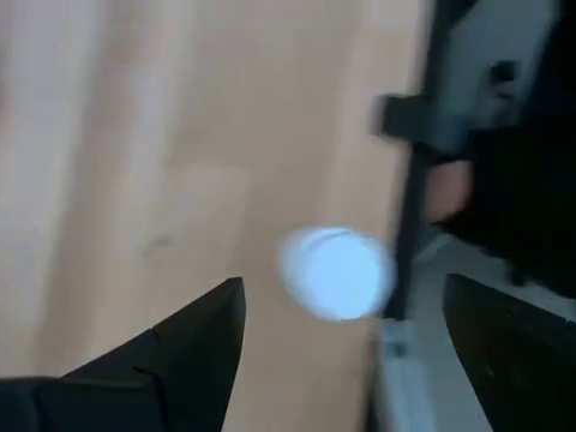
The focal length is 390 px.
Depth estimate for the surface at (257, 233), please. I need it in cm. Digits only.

23.5

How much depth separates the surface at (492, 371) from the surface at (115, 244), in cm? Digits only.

14.5

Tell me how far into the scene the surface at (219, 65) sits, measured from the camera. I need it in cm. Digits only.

22.6

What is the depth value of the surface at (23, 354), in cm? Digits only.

22.3

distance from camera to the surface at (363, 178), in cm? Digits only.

24.0

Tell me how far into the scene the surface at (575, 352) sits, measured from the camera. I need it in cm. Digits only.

6.0

